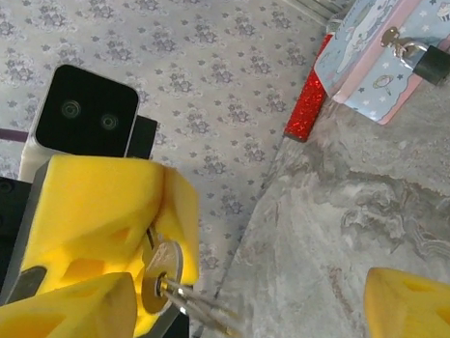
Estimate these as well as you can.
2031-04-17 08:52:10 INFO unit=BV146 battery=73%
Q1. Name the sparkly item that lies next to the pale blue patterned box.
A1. A red glittery strip-like object lies next to the box.

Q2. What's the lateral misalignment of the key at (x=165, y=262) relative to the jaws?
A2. Left by 0.022 meters.

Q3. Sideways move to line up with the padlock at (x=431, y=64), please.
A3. Right by 0.186 meters.

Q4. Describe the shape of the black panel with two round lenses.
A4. A rectangle with rounded corners

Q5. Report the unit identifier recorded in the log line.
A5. BV146

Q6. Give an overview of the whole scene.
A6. Yellow gripper parts appear along the bottom, with a blurry metal key-like item near the left one and a black device with two lenses behind it. A pale blue patterned box with a padlock sits at the upper right on a grey marbled surface, beside a red glittery object. Pale floral-patterned material fills the upper left.

